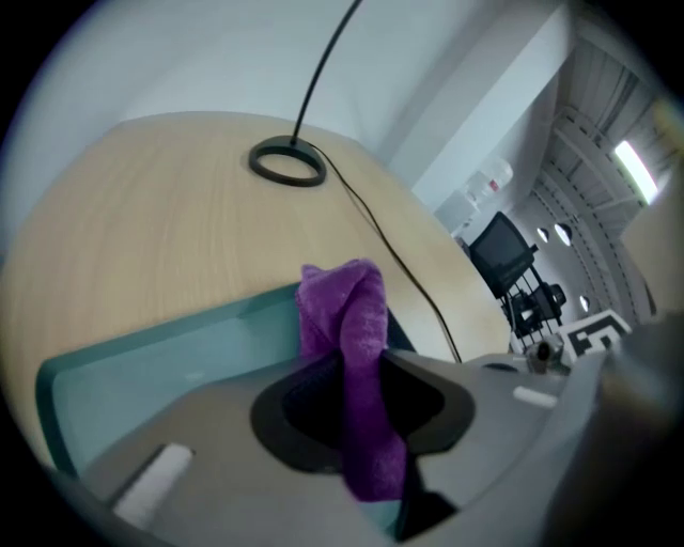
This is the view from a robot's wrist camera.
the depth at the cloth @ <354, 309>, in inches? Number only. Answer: 4.3
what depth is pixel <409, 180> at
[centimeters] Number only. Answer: 78.2
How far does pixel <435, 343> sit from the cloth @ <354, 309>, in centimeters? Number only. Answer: 14.6
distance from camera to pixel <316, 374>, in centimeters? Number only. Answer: 7.1
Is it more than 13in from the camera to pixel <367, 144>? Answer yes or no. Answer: yes
